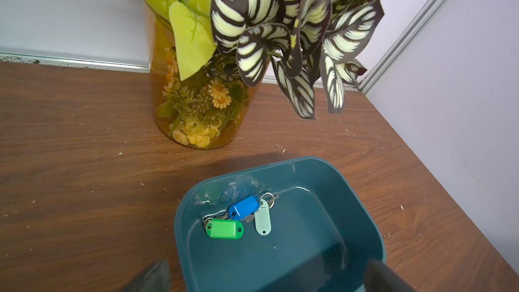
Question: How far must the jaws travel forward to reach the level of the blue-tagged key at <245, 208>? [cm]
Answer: about 15.3 centimetres

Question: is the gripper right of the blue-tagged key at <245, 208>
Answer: yes

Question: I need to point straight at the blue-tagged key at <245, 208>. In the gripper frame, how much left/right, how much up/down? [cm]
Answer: left 2.4 centimetres, down 11.3 centimetres

